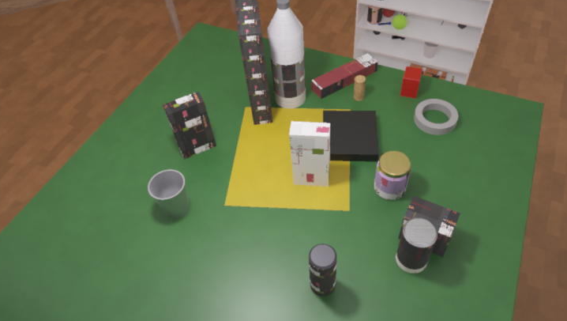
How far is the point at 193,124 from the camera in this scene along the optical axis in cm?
112.2

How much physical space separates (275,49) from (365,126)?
0.304 meters

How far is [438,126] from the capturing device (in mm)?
1173

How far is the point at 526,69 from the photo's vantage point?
2.382 m

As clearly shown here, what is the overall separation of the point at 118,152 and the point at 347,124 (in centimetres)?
61.0

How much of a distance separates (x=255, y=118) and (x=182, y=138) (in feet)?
0.683

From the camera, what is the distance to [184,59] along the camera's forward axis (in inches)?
57.16

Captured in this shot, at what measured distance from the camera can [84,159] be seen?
1.217 metres

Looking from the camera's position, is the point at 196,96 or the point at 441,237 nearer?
the point at 441,237

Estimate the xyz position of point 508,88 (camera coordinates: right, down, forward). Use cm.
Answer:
(115.4, -36.6, 229.9)

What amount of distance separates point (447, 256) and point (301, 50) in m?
0.602

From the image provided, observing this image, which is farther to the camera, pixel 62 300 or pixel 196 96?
pixel 196 96

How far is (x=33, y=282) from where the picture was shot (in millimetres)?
1004

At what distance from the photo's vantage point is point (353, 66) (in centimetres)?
132.0

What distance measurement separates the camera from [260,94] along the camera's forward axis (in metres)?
1.168

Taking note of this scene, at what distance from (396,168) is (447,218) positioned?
0.154 metres

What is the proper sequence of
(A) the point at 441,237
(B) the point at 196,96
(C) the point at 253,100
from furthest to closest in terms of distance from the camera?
(C) the point at 253,100 > (B) the point at 196,96 > (A) the point at 441,237

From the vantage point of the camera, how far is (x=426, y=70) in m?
2.360

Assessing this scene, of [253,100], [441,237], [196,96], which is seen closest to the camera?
[441,237]

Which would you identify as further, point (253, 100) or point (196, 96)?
point (253, 100)

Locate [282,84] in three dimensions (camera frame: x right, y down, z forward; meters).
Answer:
(-0.003, -0.202, 1.220)

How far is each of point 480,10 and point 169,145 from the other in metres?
1.593

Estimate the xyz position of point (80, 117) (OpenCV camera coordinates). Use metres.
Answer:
(-1.038, -0.221, 2.376)
